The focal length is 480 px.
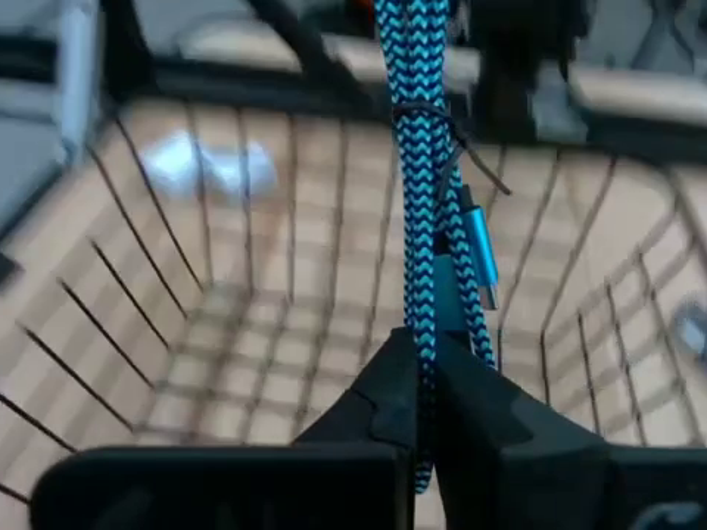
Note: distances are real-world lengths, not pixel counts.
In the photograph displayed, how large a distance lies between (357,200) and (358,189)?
1.5 cm

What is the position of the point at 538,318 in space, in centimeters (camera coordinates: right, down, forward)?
(13.0, 3.8, 32.9)

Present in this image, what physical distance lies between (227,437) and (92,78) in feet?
1.124

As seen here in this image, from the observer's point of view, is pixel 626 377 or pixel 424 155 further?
pixel 626 377

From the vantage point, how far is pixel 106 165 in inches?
16.86

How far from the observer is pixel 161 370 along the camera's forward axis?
0.292m

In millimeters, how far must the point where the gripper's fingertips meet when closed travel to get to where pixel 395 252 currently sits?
263

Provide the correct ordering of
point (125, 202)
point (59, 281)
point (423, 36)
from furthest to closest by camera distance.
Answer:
point (125, 202)
point (59, 281)
point (423, 36)

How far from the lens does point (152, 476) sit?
0.035 metres

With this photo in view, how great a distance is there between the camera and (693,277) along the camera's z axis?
35.8 centimetres

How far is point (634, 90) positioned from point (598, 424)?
0.416m

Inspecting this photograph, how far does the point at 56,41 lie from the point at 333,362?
1.520ft

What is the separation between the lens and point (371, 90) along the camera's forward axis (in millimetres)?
456

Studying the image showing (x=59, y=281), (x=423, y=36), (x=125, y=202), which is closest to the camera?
(x=423, y=36)

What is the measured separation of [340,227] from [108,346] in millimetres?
187

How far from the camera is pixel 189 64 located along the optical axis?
48.8 centimetres

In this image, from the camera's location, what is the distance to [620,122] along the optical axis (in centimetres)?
46.1

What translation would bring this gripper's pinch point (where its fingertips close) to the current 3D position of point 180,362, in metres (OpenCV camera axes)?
(-0.120, 0.041, 0.187)

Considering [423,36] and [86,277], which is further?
[86,277]

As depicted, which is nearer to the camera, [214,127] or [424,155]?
[424,155]

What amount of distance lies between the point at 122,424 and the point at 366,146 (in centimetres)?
31.3

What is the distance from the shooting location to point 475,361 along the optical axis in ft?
0.278

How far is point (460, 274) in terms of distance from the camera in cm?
10.0

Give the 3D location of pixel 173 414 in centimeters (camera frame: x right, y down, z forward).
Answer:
(-10.2, 8.5, 27.2)

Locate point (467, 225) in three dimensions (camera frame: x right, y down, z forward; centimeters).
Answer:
(2.5, -0.8, 10.2)

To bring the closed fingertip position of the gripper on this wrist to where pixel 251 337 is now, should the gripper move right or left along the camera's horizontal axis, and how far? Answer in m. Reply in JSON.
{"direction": "left", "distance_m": 0.080}

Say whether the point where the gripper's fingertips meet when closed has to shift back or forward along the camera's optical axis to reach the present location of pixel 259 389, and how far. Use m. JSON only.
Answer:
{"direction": "forward", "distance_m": 0.178}
